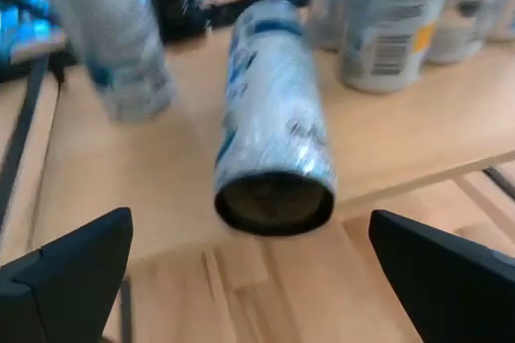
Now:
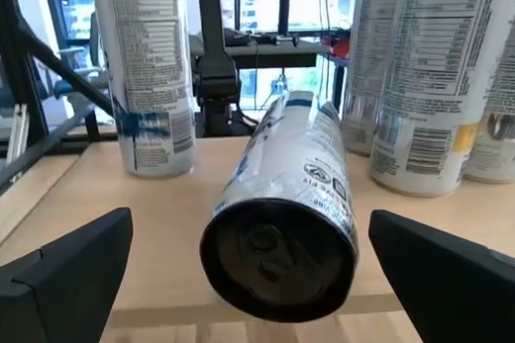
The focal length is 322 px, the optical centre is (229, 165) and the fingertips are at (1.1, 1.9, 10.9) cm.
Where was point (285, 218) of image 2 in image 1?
[279, 179]
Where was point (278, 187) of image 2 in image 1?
[268, 157]
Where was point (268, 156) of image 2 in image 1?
[253, 120]
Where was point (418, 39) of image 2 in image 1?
out of view
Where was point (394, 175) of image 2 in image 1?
[362, 78]
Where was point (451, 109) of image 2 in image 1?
[412, 13]
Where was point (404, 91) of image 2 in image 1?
out of view
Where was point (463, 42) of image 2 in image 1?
out of view
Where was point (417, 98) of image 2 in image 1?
[382, 5]
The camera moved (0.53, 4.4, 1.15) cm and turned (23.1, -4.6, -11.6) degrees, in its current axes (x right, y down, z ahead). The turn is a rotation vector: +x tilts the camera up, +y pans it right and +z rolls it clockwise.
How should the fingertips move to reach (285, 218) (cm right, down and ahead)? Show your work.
Match in image 1: (279, 179)
Lens distortion: small
With the camera's turn undone = (279, 179) rotated by (-23.1, 4.6, 11.6) degrees = (295, 334)
Parallax in y = 334 - 218 = 116 px
Pixels from centre = 334 - 165 = 169 px
Depth = (focal length * move down - pixels from centre * move ahead) / parallax = (322 * 4.4 - 169 * 1.15) / 116 = (1416.8 - 194.35) / 116 = 1222.45 / 116 = 10.5 cm
Right of the camera = (x - centre x) * depth / focal length = (285 - 229) * 10.5 / 322 = 1.8 cm
Down from the camera = (y - centre y) * depth / focal length = (218 - 165) * 10.5 / 322 = 1.7 cm
From the fingertips = (right, down, depth) - fingertips = (1.8, 1.7, 10.5) - (1.1, 1.9, 10.9) = (0.7, -0.2, -0.4) cm
Would closing now pinch that exact spot? yes
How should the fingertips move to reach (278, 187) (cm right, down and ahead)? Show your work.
Match in image 1: (268, 157)
Lens distortion: small
With the camera's turn undone = (268, 157) rotated by (-23.1, 4.6, 11.6) degrees = (286, 305)
Parallax in y = 305 - 187 = 118 px
Pixels from centre = 305 - 165 = 140 px
Depth = (focal length * move down - pixels from centre * move ahead) / parallax = (322 * 4.4 - 140 * 1.15) / 118 = (1416.8 - 161) / 118 = 1255.8 / 118 = 10.6 cm
Right of the camera = (x - centre x) * depth / focal length = (278 - 229) * 10.6 / 322 = 1.6 cm
Down from the camera = (y - centre y) * depth / focal length = (187 - 165) * 10.6 / 322 = 0.7 cm
From the fingertips = (right, down, depth) - fingertips = (1.6, 0.7, 10.6) - (1.1, 1.9, 10.9) = (0.5, -1.2, -0.3) cm
Would closing now pinch that exact spot? maybe
